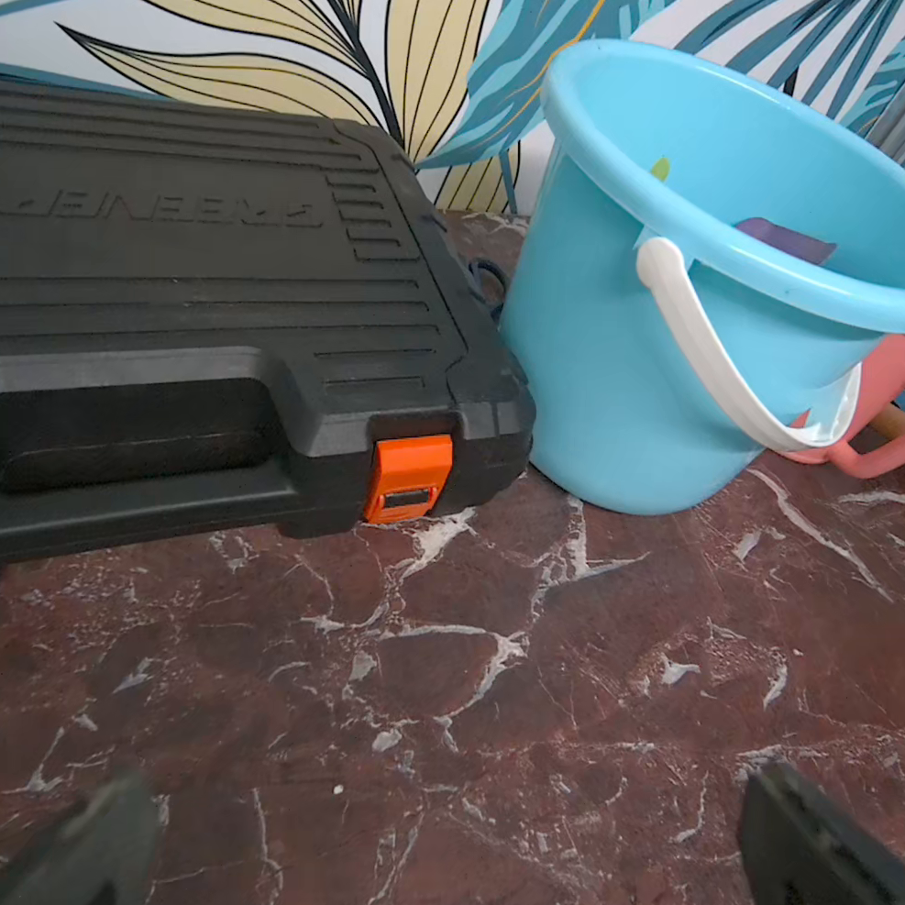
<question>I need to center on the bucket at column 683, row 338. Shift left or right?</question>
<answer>Right</answer>
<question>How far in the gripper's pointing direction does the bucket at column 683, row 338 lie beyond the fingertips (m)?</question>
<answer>About 0.167 metres</answer>
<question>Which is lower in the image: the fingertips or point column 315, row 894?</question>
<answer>Point column 315, row 894</answer>
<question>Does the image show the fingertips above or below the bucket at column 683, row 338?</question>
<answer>Below</answer>
